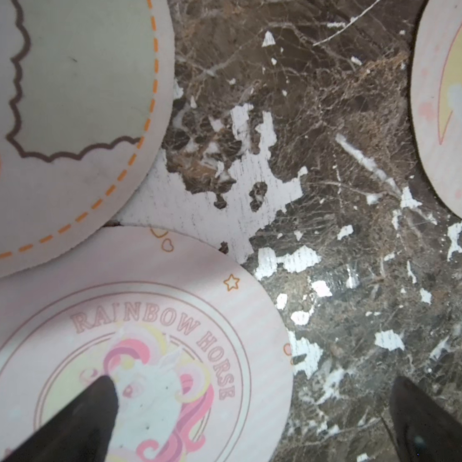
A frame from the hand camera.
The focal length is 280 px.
gripper advance to level with the unicorn coaster at (34, 329) - 31 mm.
the unicorn coaster at (34, 329) lateral position vs fingertips - 98 mm left.
